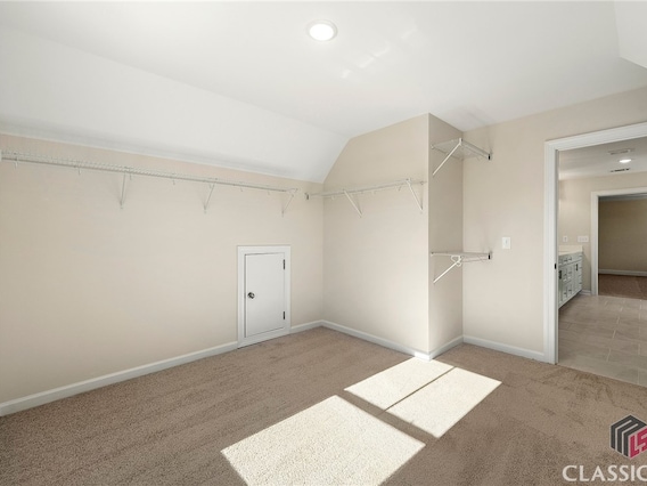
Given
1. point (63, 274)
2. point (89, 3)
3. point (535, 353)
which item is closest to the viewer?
point (89, 3)

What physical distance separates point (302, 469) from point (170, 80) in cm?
287

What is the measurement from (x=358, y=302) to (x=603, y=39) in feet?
10.1

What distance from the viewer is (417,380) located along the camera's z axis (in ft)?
8.86

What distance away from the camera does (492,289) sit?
3368 millimetres

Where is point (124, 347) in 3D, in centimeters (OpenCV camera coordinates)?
(-169, 89, 284)

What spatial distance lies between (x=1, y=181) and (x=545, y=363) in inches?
183

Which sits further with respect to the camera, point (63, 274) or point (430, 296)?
point (430, 296)

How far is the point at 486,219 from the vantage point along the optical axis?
3.40m

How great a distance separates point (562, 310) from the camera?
4.89 m

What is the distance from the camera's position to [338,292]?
4131 millimetres

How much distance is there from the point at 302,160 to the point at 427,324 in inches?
92.7

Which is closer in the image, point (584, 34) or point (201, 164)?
point (584, 34)

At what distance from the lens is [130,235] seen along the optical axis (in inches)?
113

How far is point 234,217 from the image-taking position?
3531 millimetres

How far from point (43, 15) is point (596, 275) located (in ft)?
27.1

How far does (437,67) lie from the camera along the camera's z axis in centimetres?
230

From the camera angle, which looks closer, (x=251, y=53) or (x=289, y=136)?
(x=251, y=53)

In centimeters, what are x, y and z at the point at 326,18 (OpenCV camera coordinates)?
(2, -127, 182)

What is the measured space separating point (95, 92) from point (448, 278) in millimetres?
3498

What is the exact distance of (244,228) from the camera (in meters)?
3.62

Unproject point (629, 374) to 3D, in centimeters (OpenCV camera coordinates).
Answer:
(266, 114, 265)

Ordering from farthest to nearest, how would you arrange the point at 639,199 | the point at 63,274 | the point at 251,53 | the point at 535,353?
1. the point at 639,199
2. the point at 535,353
3. the point at 63,274
4. the point at 251,53
